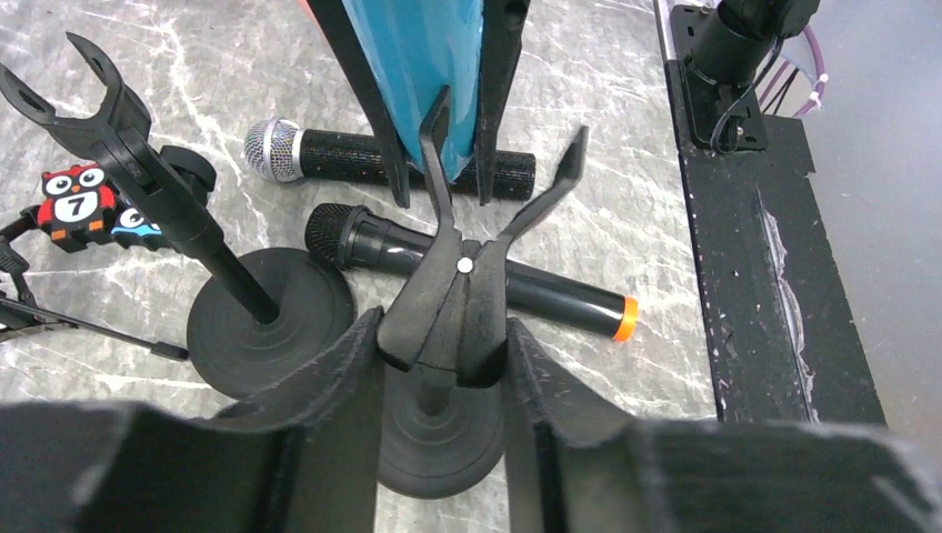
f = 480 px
end effector lateral offset to the black plastic forked clip at x=442, y=328 - 1 millimetre left
the owl toy at x=80, y=208 lateral displacement - 292 millimetres left
the owl toy at x=80, y=208 camera range - 360 millimetres
